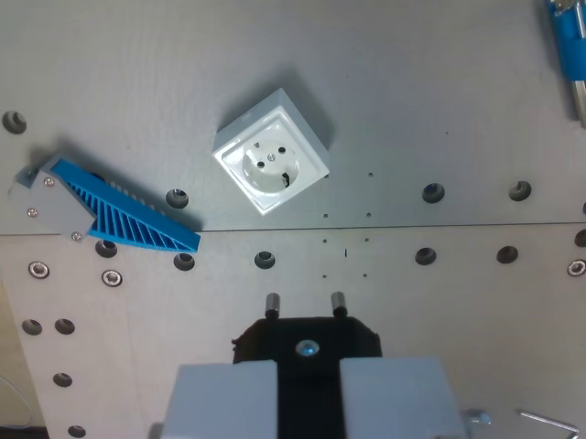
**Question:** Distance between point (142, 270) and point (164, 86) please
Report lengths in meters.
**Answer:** Approx. 0.162 m

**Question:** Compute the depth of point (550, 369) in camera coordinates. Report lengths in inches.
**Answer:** Approx. 21.4 in

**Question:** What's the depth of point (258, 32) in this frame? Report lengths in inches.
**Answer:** Approx. 15.6 in

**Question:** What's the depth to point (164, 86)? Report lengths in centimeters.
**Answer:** Approx. 41.4 cm

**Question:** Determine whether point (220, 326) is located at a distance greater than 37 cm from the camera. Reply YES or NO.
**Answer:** YES

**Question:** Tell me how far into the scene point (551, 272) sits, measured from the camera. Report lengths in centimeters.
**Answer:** Approx. 49.1 cm

